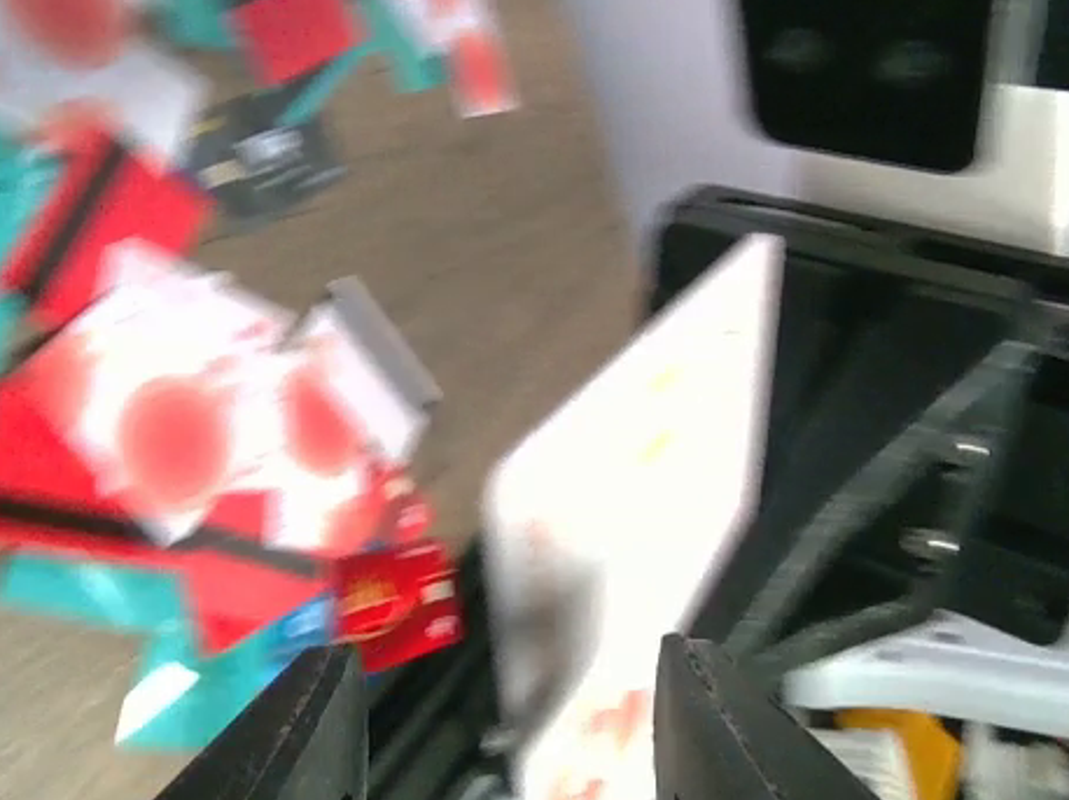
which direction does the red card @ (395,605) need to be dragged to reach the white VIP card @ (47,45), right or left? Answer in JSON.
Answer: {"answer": "left"}
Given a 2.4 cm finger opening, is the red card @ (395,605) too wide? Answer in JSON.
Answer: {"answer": true}
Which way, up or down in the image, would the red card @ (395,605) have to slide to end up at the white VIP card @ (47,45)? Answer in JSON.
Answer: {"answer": "up"}
